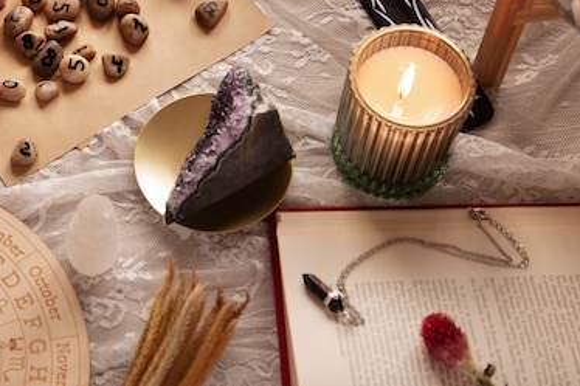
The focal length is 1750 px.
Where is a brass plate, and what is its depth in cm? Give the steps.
Pixel: (172, 154)
Edge pixels: (143, 127), (264, 217)
Span in pixels = √((264 - 143)² + (217 - 127)²) = 151 px
Physical span ≈ 10.3 cm
Depth = focal length · physical span / span in pixels = 1750 · 10.3 / 151 = 119.4 cm
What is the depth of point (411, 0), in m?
1.266
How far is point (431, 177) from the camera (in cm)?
117.6
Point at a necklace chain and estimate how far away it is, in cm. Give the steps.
Pixel: (441, 248)
Edge pixels: (335, 286), (514, 236)
Span in pixels = √((514 - 335)² + (286 - 236)²) = 186 px
Physical span ≈ 12.1 cm
Depth = focal length · physical span / span in pixels = 1750 · 12.1 / 186 = 113.8 cm
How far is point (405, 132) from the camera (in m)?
1.127
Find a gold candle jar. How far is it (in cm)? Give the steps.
Pixel: (402, 110)
Edge pixels: (374, 194), (427, 28)
Span in pixels = √((427 - 374)² + (194 - 28)²) = 174 px
Physical span ≈ 11.5 cm
Depth = focal length · physical span / span in pixels = 1750 · 11.5 / 174 = 115.7 cm
